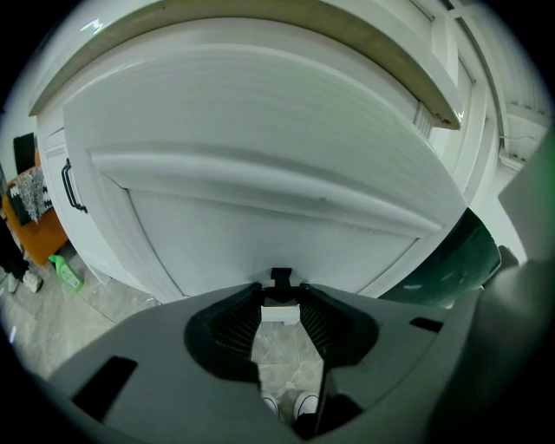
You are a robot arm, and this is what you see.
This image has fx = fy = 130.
what is distance of pixel (290, 336) to the camera roughly 40.7 cm
What's the depth of pixel (282, 341) in this frame? roughly 39.1 cm
How far does the camera sit from pixel (287, 328)? roughly 42.5 cm
